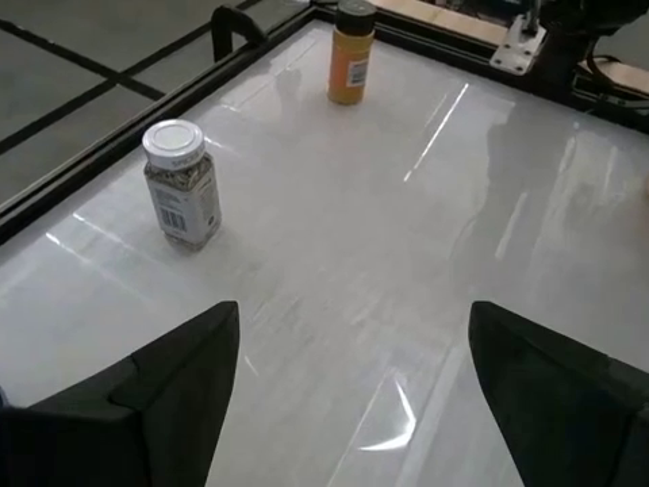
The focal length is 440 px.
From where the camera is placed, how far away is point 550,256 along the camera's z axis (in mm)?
428

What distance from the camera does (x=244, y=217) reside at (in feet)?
1.40

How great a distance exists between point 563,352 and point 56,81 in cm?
250.3

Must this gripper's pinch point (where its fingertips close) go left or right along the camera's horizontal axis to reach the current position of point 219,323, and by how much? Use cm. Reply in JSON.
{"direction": "left", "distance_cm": 3.0}

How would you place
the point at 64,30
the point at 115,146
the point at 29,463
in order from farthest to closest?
1. the point at 64,30
2. the point at 115,146
3. the point at 29,463

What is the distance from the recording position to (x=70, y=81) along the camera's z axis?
2.06 metres

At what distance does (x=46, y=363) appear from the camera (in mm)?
321

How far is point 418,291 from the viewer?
1.278ft

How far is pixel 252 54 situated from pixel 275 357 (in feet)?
1.45

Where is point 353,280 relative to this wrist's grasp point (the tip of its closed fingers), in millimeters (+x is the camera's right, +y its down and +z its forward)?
(17, 13, 282)

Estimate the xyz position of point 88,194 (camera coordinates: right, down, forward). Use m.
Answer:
(-0.234, -0.049, 0.430)

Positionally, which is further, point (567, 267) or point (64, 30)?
point (64, 30)

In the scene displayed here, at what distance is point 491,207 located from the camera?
464mm

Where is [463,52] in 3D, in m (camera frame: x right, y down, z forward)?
(0.208, -0.287, 0.659)

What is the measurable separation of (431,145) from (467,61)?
19.7cm

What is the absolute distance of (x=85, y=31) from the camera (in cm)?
237.3

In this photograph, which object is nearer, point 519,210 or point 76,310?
point 76,310

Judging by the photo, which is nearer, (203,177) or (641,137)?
(203,177)

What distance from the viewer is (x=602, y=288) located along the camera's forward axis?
40.8 cm

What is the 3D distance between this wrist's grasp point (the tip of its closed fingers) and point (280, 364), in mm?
242

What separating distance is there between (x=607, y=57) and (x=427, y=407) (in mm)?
629

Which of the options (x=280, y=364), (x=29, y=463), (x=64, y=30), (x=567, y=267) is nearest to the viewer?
(x=29, y=463)

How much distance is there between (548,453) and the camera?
7.7 centimetres

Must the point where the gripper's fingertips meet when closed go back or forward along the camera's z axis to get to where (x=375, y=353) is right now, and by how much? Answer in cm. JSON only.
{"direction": "forward", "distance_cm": 23.9}

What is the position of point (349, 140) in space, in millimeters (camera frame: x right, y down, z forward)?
(29, -121, 517)

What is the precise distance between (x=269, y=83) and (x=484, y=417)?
46.5 centimetres

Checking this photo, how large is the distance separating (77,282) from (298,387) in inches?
8.16
